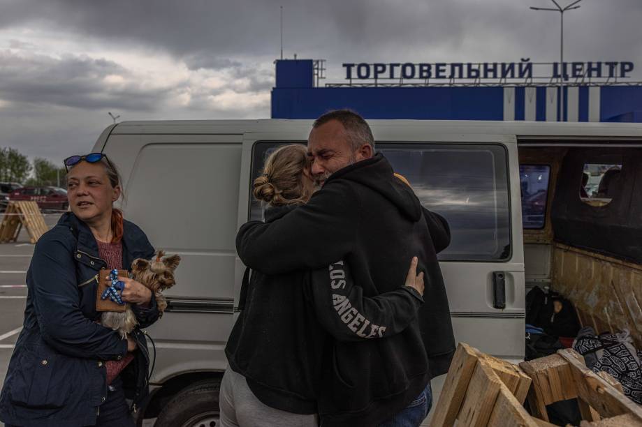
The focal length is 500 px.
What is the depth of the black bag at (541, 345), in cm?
353.9
